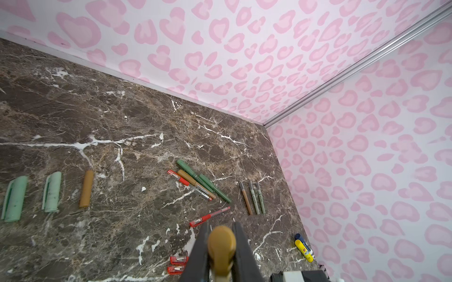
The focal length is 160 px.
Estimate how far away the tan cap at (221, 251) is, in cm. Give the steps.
True size ≈ 1.2 cm
Opposite edges: (208, 251), (235, 251)
Size in the image = 235 - 208 = 27 px
Distance from the camera = focal length * true size / size in the image = 160 * 1.2 / 27 = 7.1 cm
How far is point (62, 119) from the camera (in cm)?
30.6
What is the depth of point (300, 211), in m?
0.85
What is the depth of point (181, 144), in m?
0.48
